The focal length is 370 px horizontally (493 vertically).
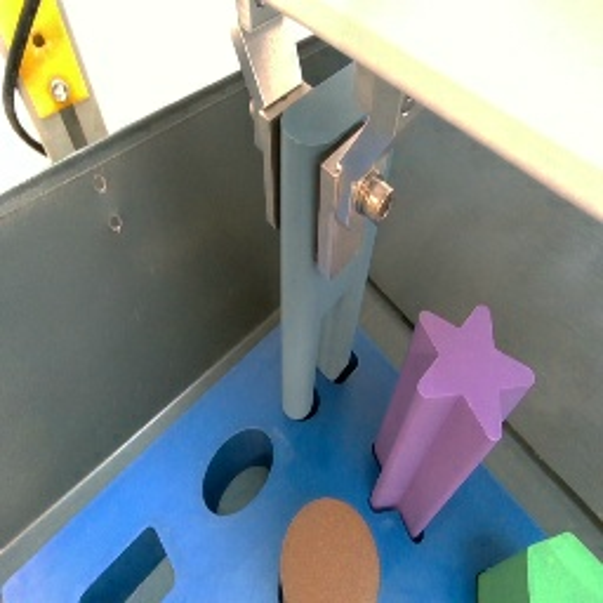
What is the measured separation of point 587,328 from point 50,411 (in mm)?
357

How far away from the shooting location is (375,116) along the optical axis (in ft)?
0.329

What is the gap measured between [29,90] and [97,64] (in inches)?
1.94

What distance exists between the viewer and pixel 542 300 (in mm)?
264

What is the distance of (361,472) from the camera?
0.706 ft

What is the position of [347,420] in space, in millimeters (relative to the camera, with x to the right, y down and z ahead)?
(33, 56, 231)

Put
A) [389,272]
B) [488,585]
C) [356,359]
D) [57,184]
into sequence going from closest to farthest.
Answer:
[488,585] → [57,184] → [356,359] → [389,272]

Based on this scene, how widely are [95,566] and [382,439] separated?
16.1 cm

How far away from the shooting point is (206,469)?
21.5cm

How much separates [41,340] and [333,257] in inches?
7.22

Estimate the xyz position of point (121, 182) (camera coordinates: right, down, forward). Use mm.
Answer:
(-103, -53, 216)

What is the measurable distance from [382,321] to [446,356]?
0.193 m

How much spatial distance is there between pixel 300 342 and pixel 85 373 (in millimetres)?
150

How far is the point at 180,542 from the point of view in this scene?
196mm

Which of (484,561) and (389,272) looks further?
(389,272)

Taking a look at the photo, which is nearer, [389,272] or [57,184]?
[57,184]

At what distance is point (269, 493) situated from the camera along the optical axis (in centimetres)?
20.9

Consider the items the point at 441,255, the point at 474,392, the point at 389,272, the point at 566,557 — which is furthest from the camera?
the point at 389,272

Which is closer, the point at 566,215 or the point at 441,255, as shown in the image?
the point at 566,215

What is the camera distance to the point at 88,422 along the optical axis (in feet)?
0.816

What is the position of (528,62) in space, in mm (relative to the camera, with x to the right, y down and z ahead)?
(37, -28, 58)

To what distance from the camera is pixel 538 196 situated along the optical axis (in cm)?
26.6

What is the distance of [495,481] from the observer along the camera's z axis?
0.213 meters
